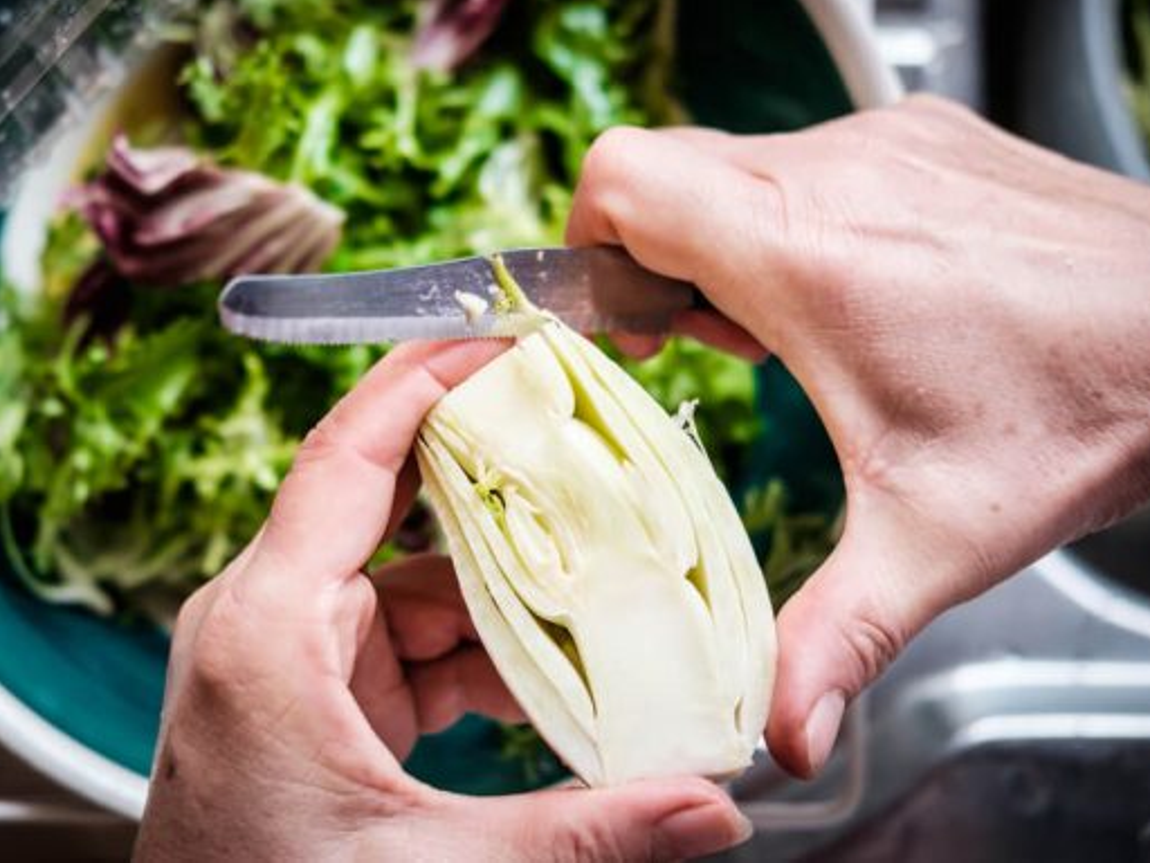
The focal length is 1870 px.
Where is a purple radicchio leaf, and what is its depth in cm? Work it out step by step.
Position in the image: (192, 225)
Opposite edges: (97, 234), (342, 214)
Apparent size = √((342 - 97)² + (234 - 214)²) = 246 px
Real size ≈ 6.6 cm
Depth = focal length · real size / apparent size = 1870 · 6.6 / 246 = 50.2 cm
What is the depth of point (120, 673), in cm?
51.8
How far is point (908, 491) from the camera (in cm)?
40.8
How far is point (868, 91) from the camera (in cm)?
47.7
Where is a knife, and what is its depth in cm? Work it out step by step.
Position in the image: (457, 302)
Opposite edges: (218, 311), (695, 288)
Apparent size = √((695 - 218)² + (311 - 288)²) = 478 px
Real size ≈ 10.6 cm
Depth = focal length · real size / apparent size = 1870 · 10.6 / 478 = 41.5 cm
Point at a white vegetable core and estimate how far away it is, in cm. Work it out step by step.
Position in the image: (603, 565)
Opposite edges: (499, 358), (715, 776)
Apparent size = √((715 - 499)² + (776 - 358)²) = 471 px
Real size ≈ 9.9 cm
Depth = focal length · real size / apparent size = 1870 · 9.9 / 471 = 39.3 cm
